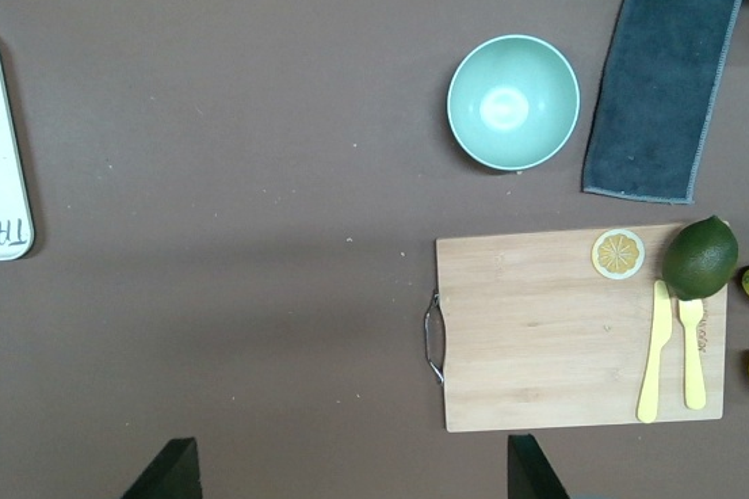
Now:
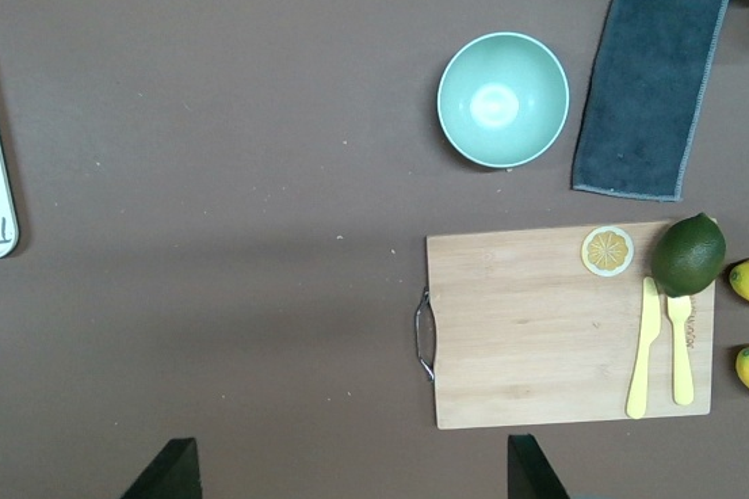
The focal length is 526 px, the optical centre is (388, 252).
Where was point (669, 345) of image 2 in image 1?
[681, 348]
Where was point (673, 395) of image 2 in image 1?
[685, 399]
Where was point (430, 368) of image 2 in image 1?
[439, 370]
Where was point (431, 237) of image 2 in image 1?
[441, 240]
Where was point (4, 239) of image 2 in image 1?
[20, 240]
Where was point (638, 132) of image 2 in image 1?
[649, 134]
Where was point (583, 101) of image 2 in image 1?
[593, 103]
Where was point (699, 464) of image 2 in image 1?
[711, 469]
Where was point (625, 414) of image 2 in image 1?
[636, 418]
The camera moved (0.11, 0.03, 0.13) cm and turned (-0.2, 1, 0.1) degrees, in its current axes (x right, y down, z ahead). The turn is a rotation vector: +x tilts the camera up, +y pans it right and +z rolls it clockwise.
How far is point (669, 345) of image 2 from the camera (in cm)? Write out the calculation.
In image 1: (681, 348)
Lens distortion: small
Corrected for the turn = (681, 348) rotated by (0.2, -1, -0.1) degrees = (669, 345)
Disparity in x = 669 - 669 = 0 px, too small to triangulate
Depth ~ 61.2 cm
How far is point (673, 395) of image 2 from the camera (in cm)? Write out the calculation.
In image 1: (685, 399)
Lens distortion: small
Corrected for the turn = (685, 399) rotated by (0.2, -1, -0.1) degrees = (673, 395)
Disparity in x = 673 - 673 = 0 px, too small to triangulate
Depth ~ 62.0 cm
